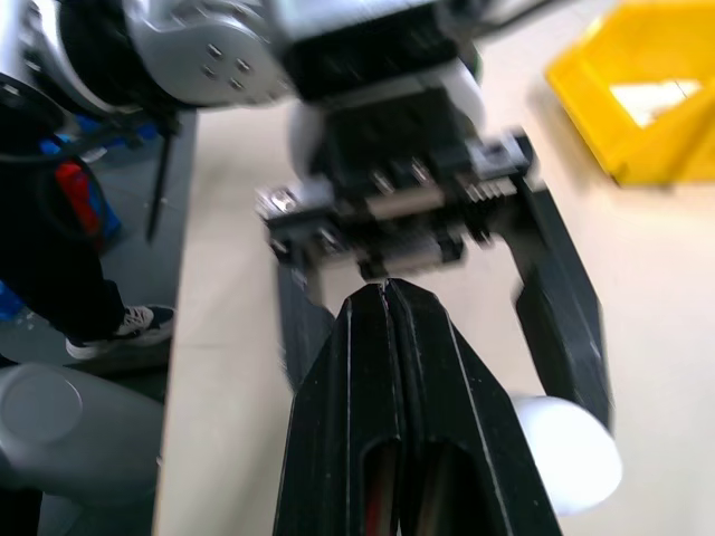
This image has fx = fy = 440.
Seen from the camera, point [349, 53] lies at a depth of 9.8 centimetres.
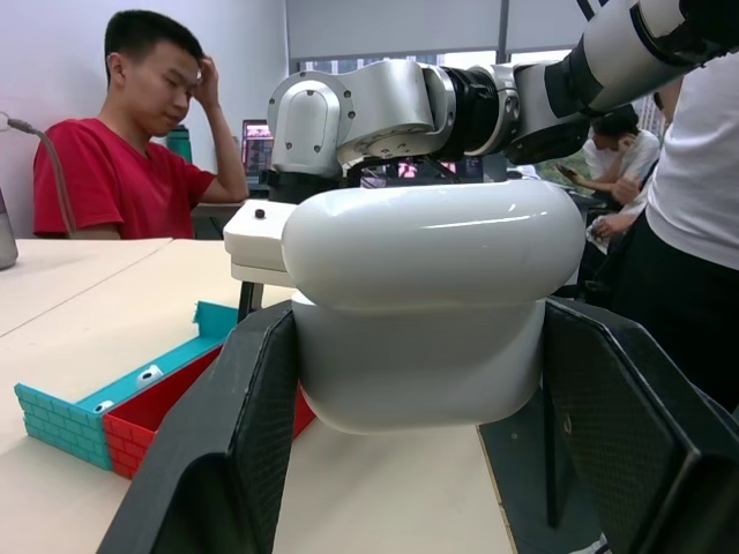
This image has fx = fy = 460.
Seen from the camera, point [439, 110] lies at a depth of 30.9 centimetres.
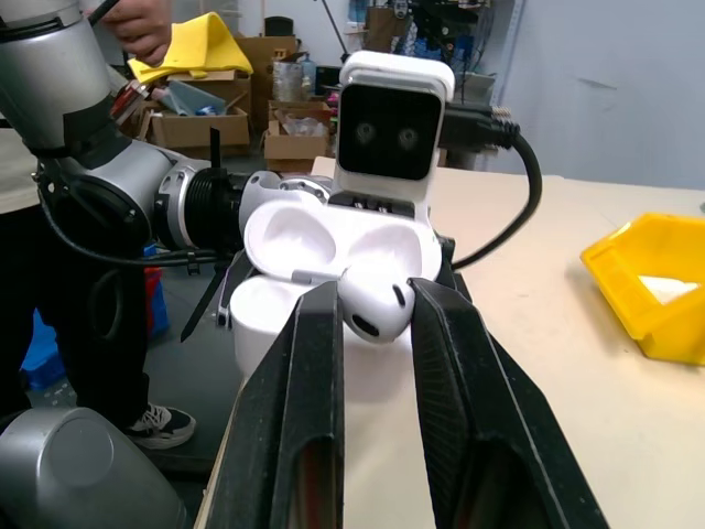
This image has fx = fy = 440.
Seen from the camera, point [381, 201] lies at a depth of 19.4 centimetres.
